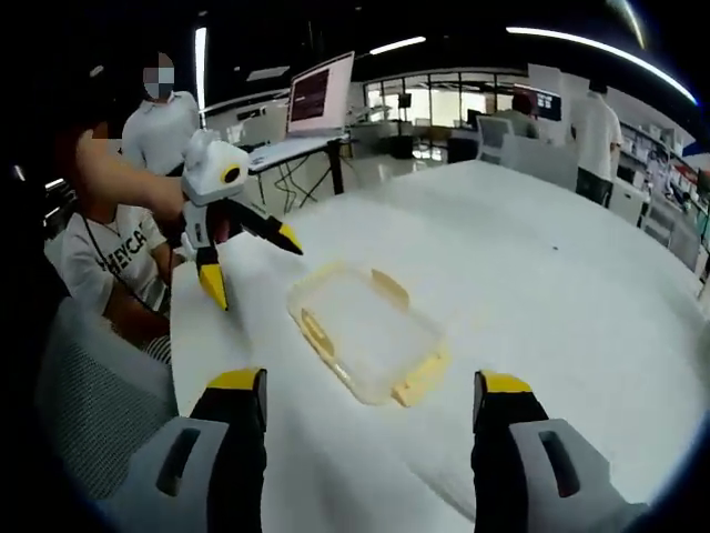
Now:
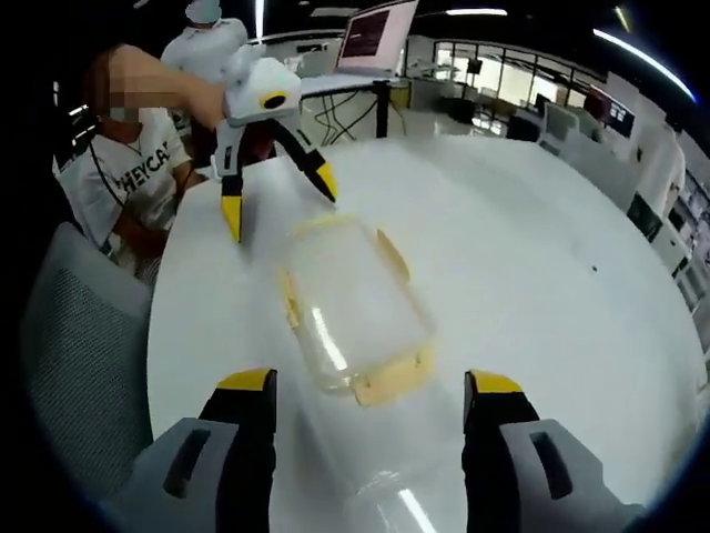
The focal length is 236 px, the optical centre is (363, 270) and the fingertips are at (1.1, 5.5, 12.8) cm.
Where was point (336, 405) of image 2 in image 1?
[386, 412]
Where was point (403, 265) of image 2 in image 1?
[402, 292]
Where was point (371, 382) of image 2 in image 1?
[408, 383]
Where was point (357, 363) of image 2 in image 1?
[391, 374]
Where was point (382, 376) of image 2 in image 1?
[416, 375]
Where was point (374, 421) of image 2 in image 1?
[421, 414]
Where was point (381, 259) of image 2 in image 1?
[379, 293]
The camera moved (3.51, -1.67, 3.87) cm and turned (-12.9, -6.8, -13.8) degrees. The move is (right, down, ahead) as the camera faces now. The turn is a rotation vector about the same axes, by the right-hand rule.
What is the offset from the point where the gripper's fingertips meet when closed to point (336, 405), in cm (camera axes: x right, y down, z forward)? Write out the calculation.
In image 1: (386, 412)
Lens distortion: significant, but it mostly cancels in the depth
Corrected for the turn = (386, 412) rotated by (12.9, 6.8, 13.8) degrees = (385, 353)
Shift in y = 353 - 405 = -52 px
Pixels from centre = 353 - 270 = 83 px
Depth = (focal length · move down - pixels from centre · move ahead) / shift = (236 · (-1.67) - 83 · 3.87) / (-52) = (-394.12 - 321.21) / (-52) = -715.33 / (-52) = 13.8 cm
Right of the camera ≈ -1.8 cm
Down from the camera ≈ 9.1 cm
Offset = (right, down, depth) - fingertips = (-1.8, 9.1, 13.8) - (1.1, 5.5, 12.8) = (-2.9, 3.6, 1.0) cm
Between the fingers? no
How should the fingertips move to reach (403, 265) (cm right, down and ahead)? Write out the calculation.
In image 1: (402, 292)
Lens distortion: small
Corrected for the turn = (402, 292) rotated by (12.9, 6.8, 13.8) degrees = (431, 251)
Shift in x = 431 - 403 = 28 px
Pixels from centre = 431 - 363 = 68 px
Depth = (focal length · move right - pixels from centre · move ahead) / shift = (236 · 3.51 - 68 · 3.87) / 28 = (828.36 - 263.16) / 28 = 565.2 / 28 = 20.2 cm
Right of the camera = (x - centre x) · depth / focal length = (403 - 363) · 20.2 / 236 = 3.4 cm
Down from the camera = (y - centre y) · depth / focal length = (265 - 270) · 20.2 / 236 = -0.4 cm
Offset = (right, down, depth) - fingertips = (3.4, -0.4, 20.2) - (1.1, 5.5, 12.8) = (2.3, -5.9, 7.4) cm
Between the fingers? no
